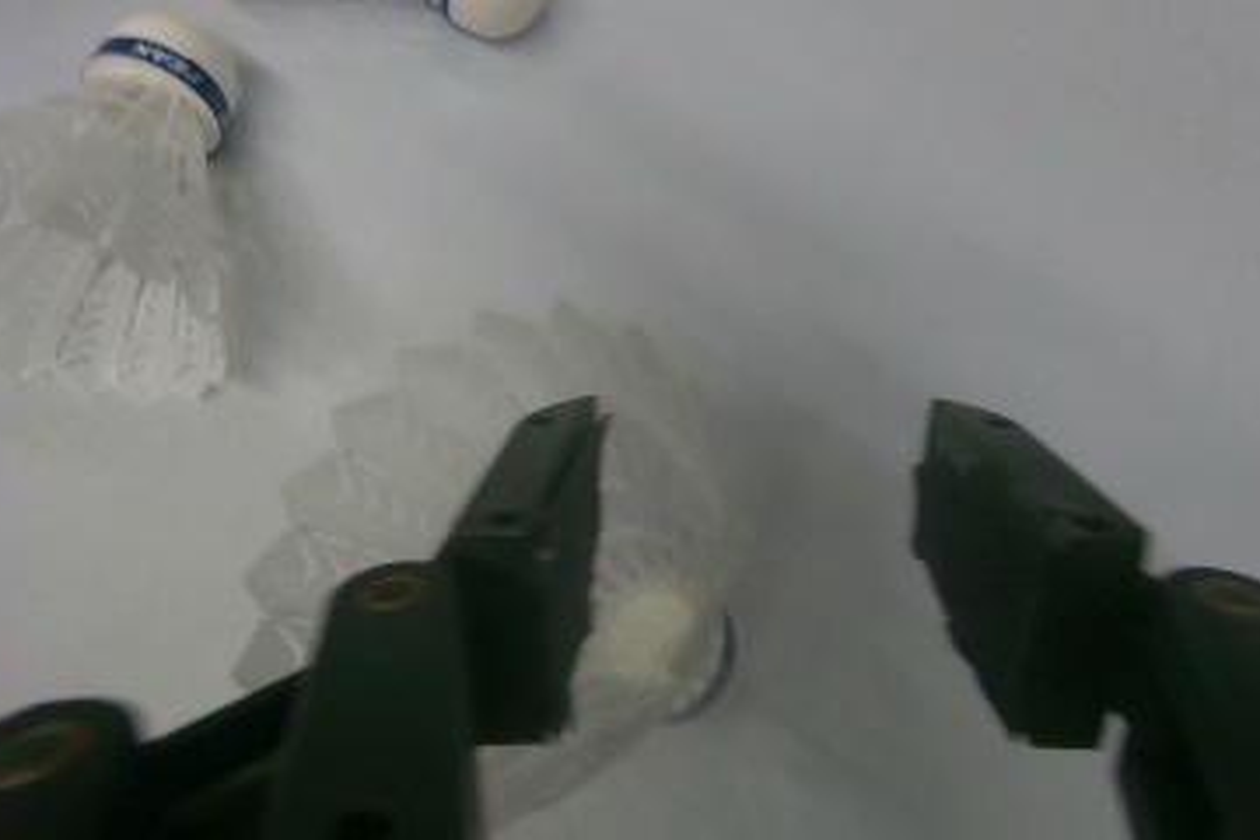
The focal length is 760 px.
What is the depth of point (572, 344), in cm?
17.0
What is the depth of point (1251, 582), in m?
0.069
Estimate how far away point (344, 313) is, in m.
0.171
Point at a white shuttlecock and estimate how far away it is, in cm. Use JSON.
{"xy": [61, 162], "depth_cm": 12.9}
